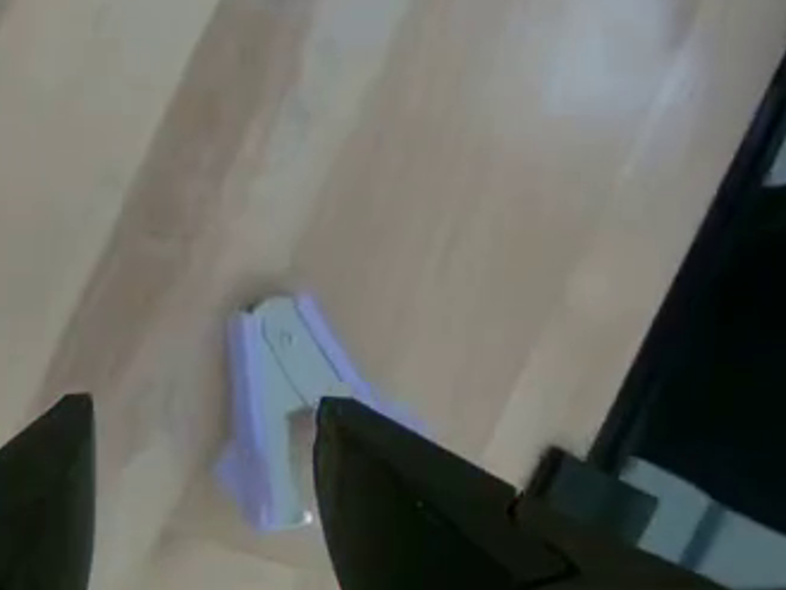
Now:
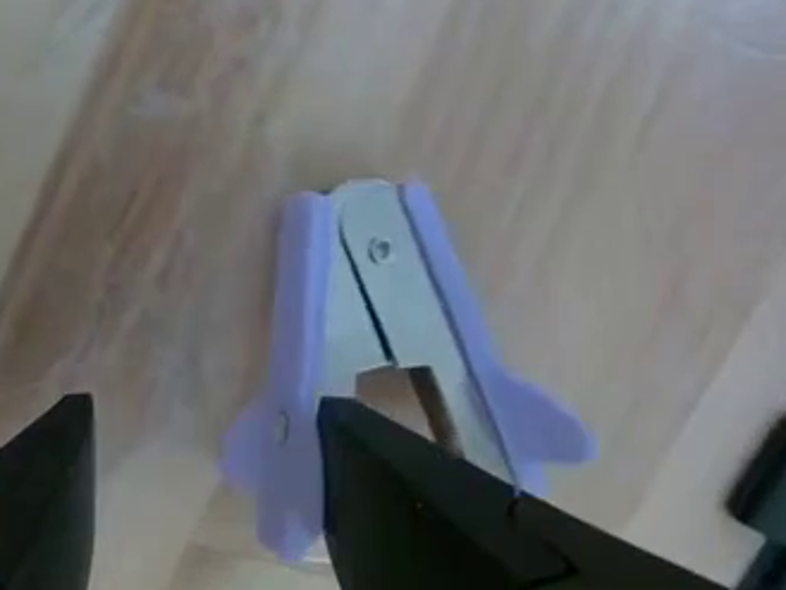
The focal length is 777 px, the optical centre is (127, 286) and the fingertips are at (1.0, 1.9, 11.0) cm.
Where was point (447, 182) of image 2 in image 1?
[325, 294]
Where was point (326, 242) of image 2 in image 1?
[251, 332]
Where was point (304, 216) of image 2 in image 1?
[238, 316]
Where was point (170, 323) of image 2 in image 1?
[154, 381]
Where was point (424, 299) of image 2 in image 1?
[318, 364]
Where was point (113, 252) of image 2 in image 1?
[122, 336]
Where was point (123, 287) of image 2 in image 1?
[127, 358]
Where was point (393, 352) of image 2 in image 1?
[304, 398]
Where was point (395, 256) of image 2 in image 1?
[296, 340]
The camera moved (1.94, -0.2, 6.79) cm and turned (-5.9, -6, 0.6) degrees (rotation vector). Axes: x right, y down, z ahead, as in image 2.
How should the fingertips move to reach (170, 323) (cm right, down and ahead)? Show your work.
Same point in image 1: (154, 381)
Lens distortion: small
With the camera's turn undone = (154, 381) rotated by (5.9, 6, -0.6) degrees = (236, 300)
Shift in x = 236 - 170 = 66 px
Pixels from centre = 236 - 127 = 109 px
Depth = (focal length * move right - pixels from centre * move ahead) / shift = (777 * 1.94 - 109 * 6.79) / 66 = (1507.38 - 740.11) / 66 = 767.27 / 66 = 11.6 cm
Right of the camera = (x - centre x) * depth / focal length = (170 - 127) * 11.6 / 777 = 0.6 cm
Down from the camera = (y - centre y) * depth / focal length = (323 - 286) * 11.6 / 777 = 0.6 cm
Offset = (right, down, depth) - fingertips = (0.6, 0.6, 11.6) - (1.0, 1.9, 11.0) = (-0.4, -1.3, 0.6) cm
Between the fingers? maybe
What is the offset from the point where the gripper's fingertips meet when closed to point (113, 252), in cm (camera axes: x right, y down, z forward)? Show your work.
Same point in image 1: (122, 336)
Lens distortion: small
With the camera's turn undone = (122, 336) rotated by (5.9, 6, -0.6) degrees = (204, 256)
Shift in x = 204 - 113 = 91 px
Pixels from centre = 204 - 127 = 77 px
Depth = (focal length * move right - pixels from centre * move ahead) / shift = (777 * 1.94 - 77 * 6.79) / 91 = (1507.38 - 522.83) / 91 = 984.55 / 91 = 10.8 cm
Right of the camera = (x - centre x) * depth / focal length = (113 - 127) * 10.8 / 777 = -0.2 cm
Down from the camera = (y - centre y) * depth / focal length = (252 - 286) * 10.8 / 777 = -0.5 cm
Offset = (right, down, depth) - fingertips = (-0.2, -0.5, 10.8) - (1.0, 1.9, 11.0) = (-1.2, -2.4, -0.2) cm
Between the fingers? no
